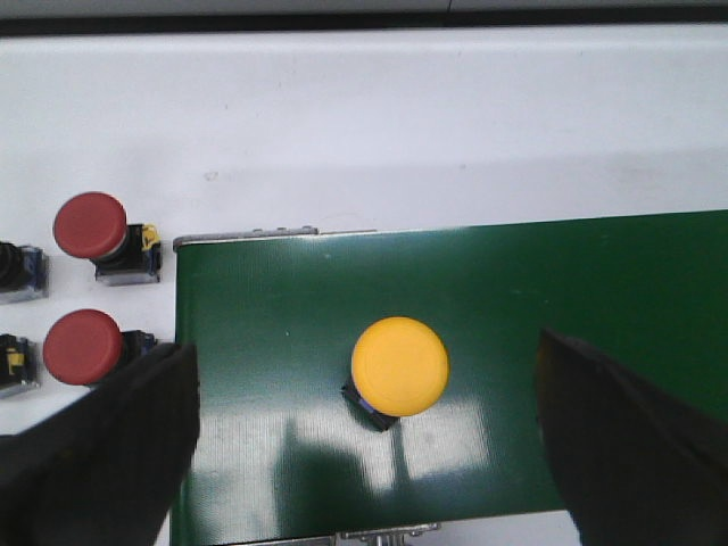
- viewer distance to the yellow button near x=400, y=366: 20 cm
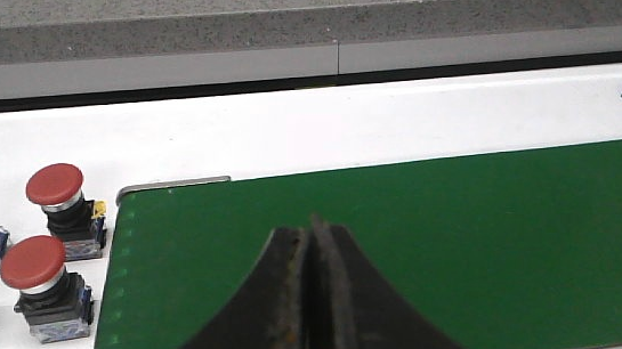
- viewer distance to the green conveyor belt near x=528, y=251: 34 cm
